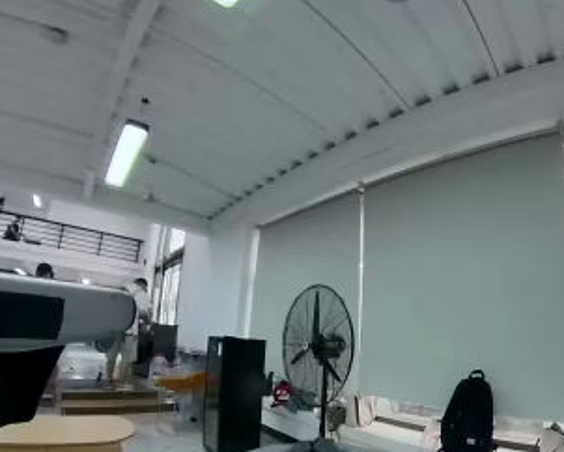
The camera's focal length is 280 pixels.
Tell me if pixel (508, 352) is nearer to the camera than 2.5 m. Yes or no?

Yes.

How much distance separates the camera from pixel (443, 142)?

Around 1.93 m.

camera to pixel (454, 111) longer than camera to pixel (77, 249)? Yes or no?

No.

Please report the distance between the lens and pixel (374, 215).

About 2.36 m from the camera.

From where this photo was taken, how far away is pixel (355, 333)?

2.10 m, roughly.

Distance of pixel (493, 141) from the lens?

I'd say 1.70 m.

If you measured straight from pixel (443, 142) to pixel (454, 111) with a ruler, what would you get?

I get 0.26 m.

